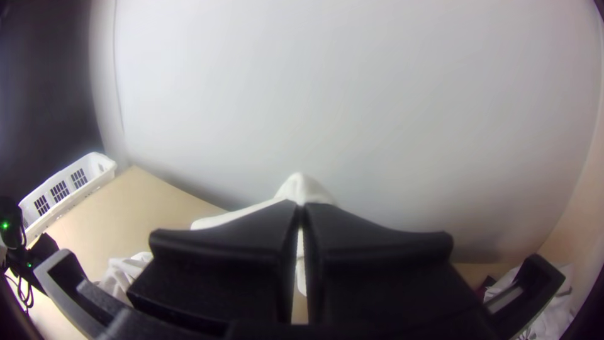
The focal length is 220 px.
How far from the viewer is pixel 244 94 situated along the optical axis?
480 mm

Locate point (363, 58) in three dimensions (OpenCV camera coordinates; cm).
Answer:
(11.2, -15.9, 36.7)

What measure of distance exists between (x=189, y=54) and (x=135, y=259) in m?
0.523

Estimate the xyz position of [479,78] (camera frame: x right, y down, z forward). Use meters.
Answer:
(0.340, -0.127, 0.296)

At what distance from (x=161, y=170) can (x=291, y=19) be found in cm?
75.4

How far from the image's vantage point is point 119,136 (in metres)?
0.841

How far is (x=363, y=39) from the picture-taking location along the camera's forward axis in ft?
1.160

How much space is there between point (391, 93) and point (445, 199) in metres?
0.278

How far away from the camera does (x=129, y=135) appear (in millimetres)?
780

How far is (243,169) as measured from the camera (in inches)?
22.31

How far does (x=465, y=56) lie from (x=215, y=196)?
77.3 cm

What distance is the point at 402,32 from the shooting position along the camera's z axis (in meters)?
0.323

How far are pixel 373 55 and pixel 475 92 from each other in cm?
22.0

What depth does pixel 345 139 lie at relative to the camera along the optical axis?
1.440 ft

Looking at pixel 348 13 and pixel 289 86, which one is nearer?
pixel 348 13

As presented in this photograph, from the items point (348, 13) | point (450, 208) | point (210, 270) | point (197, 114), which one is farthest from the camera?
point (197, 114)

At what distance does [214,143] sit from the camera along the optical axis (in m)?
0.572

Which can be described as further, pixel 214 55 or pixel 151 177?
pixel 151 177

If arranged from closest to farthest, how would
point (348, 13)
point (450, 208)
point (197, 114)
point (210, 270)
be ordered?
point (210, 270) < point (348, 13) < point (450, 208) < point (197, 114)

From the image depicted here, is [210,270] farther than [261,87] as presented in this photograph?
No

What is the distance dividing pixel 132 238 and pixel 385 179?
23.29 inches

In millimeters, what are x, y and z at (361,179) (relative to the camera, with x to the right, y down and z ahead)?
(129, 78, 460)

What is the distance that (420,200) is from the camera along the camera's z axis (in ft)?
1.409
